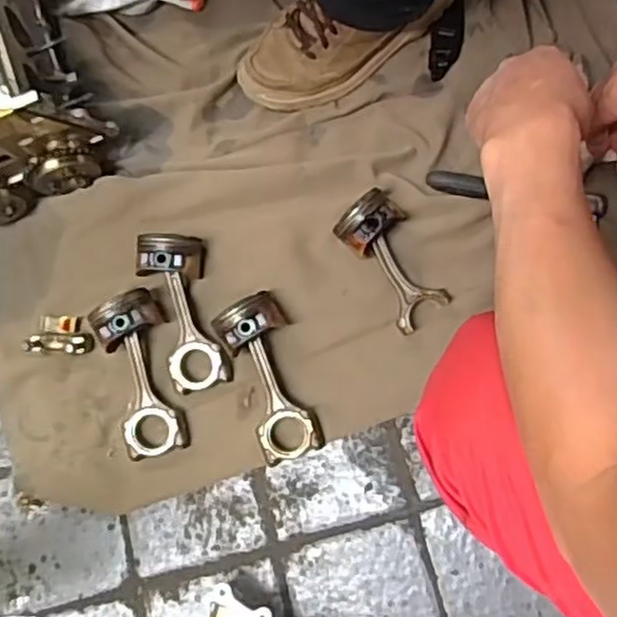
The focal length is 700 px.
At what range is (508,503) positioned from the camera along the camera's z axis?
0.42 m

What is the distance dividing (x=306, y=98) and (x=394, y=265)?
22.1 cm

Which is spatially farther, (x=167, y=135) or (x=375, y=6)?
(x=167, y=135)

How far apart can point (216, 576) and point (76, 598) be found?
14.9 cm

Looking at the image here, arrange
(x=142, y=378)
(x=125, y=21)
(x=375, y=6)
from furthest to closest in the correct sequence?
(x=125, y=21) → (x=142, y=378) → (x=375, y=6)

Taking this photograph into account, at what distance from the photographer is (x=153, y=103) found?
81.9 centimetres

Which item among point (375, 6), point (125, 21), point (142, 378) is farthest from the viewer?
point (125, 21)

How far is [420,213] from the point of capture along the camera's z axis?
0.75 m

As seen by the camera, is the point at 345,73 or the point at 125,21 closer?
the point at 345,73

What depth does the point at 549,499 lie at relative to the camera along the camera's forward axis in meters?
0.36

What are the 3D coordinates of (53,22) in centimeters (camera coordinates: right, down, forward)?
(-30.3, -34.5, 84.1)

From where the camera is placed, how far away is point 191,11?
2.762 ft

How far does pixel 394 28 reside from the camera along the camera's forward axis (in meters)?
0.75

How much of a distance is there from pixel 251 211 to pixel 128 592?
423 millimetres

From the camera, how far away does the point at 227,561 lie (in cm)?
74.6

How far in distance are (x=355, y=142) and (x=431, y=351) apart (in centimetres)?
25.3

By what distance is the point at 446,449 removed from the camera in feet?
1.50

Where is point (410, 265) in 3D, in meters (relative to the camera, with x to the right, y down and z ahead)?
(0.112, -0.047, 0.746)

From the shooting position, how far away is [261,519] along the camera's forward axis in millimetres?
751

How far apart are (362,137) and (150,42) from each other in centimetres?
29.1

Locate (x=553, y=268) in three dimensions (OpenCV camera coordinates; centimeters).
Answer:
(13.9, -2.3, 38.2)

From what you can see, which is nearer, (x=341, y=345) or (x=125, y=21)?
(x=341, y=345)

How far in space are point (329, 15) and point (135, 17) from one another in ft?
0.85
